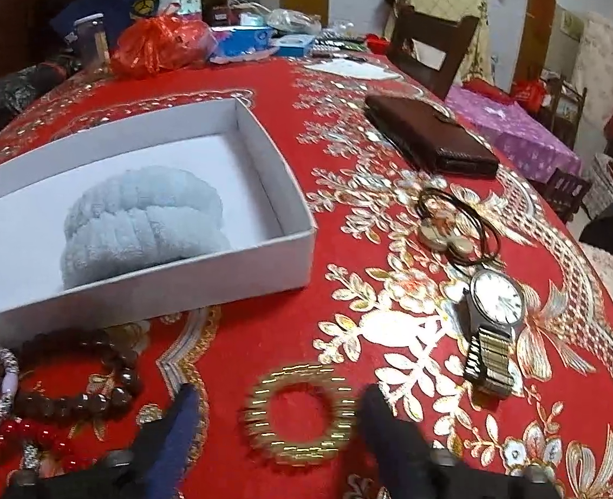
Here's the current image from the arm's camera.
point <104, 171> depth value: 25 centimeters
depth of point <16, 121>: 47 centimeters
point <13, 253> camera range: 17 centimeters
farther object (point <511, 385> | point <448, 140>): point <448, 140>
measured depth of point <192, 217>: 13 centimeters
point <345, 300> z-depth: 16 centimeters
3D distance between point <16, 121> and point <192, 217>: 70 centimeters
